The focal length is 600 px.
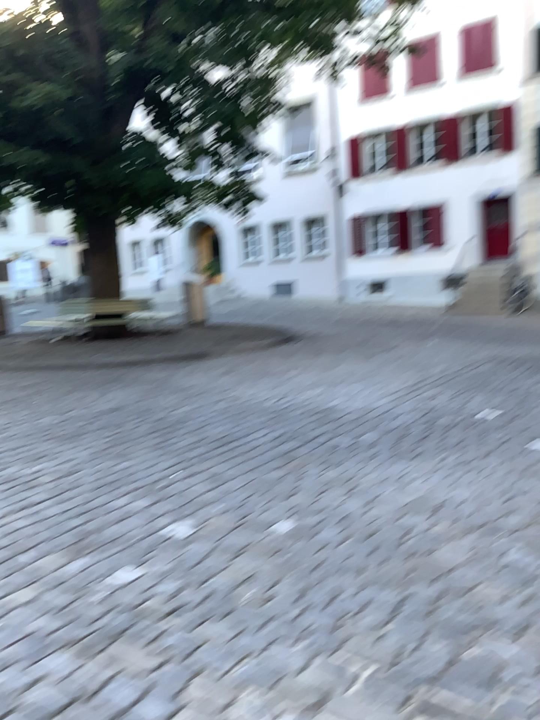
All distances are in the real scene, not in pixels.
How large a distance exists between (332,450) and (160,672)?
8.25 ft

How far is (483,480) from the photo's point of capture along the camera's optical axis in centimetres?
361

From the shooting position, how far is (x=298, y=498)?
3.40 meters

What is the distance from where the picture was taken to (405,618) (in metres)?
2.21

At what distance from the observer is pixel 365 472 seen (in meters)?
3.81

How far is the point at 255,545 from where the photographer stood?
9.20 feet

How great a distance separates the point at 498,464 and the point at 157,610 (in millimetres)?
2508

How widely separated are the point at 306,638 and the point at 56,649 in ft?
2.84

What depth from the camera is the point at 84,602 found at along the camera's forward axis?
2.37 m

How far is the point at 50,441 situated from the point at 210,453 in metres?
1.28

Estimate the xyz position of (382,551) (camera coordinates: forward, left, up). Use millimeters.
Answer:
(2736, -519, -909)

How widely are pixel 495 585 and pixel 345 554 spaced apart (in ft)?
2.07

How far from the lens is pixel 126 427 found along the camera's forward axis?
4.93 meters

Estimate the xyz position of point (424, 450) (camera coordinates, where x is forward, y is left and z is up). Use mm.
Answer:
(4203, -1093, -686)

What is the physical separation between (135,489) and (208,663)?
68.6 inches

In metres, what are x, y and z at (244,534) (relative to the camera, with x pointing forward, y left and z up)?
(2.93, 0.12, -0.89)

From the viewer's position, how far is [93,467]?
13.2 ft

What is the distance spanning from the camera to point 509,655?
6.51 feet
